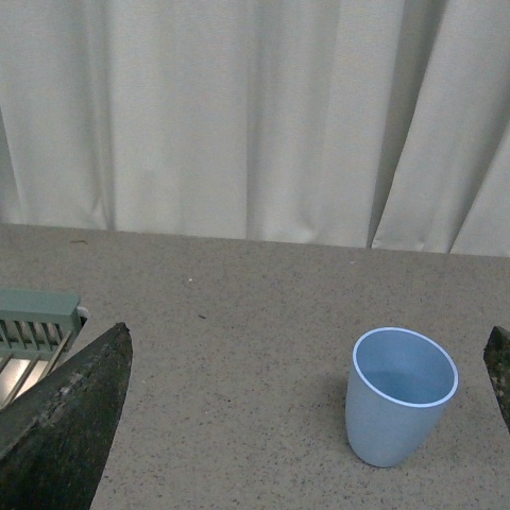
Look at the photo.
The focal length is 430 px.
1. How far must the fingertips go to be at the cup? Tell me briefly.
Around 0.306 m, I'd say.
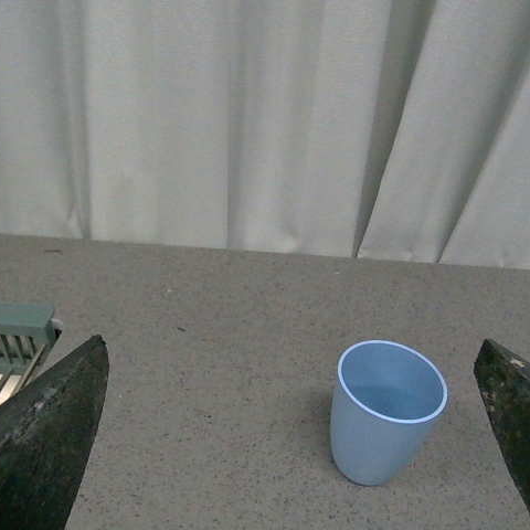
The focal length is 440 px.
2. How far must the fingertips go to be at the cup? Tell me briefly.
Around 0.306 m, I'd say.
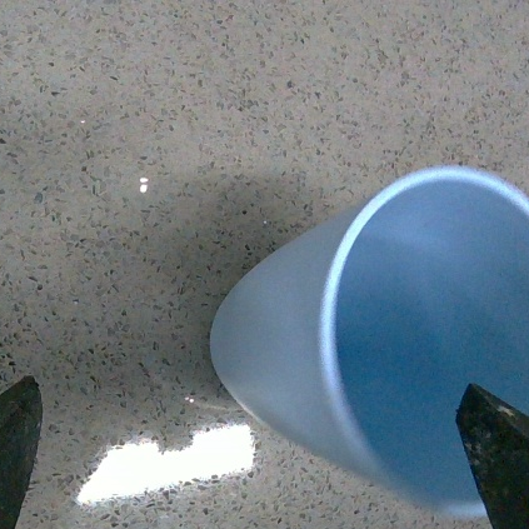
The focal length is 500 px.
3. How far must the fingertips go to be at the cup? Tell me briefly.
Around 0.087 m, I'd say.
